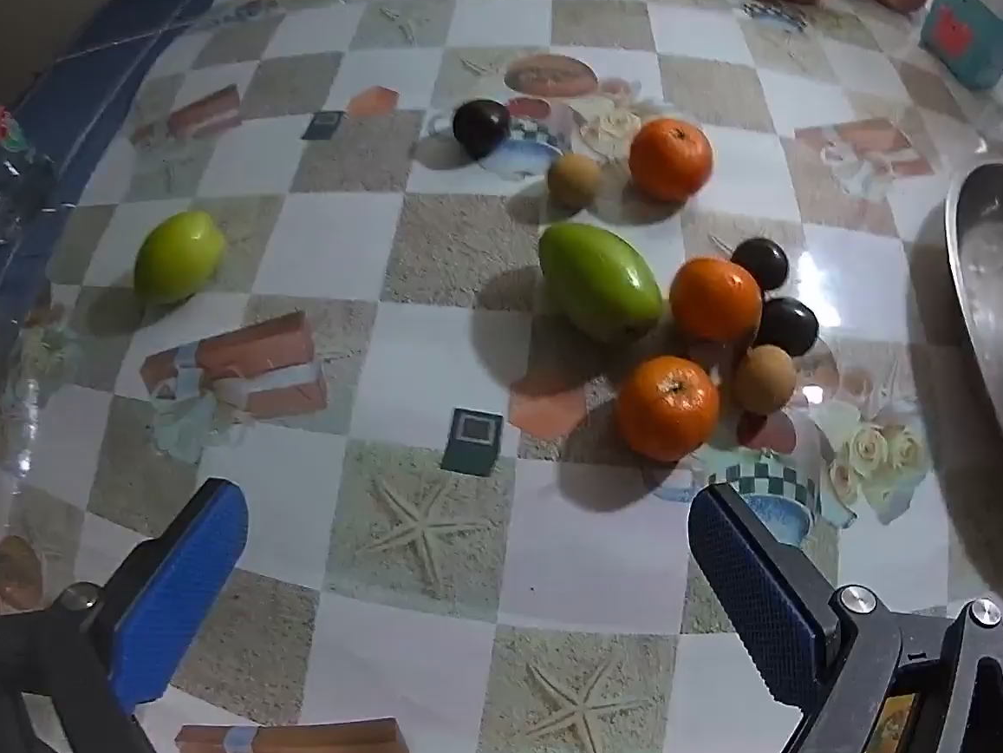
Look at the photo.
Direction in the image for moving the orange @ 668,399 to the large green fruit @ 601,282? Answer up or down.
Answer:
up
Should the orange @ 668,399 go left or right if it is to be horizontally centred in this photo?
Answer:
left
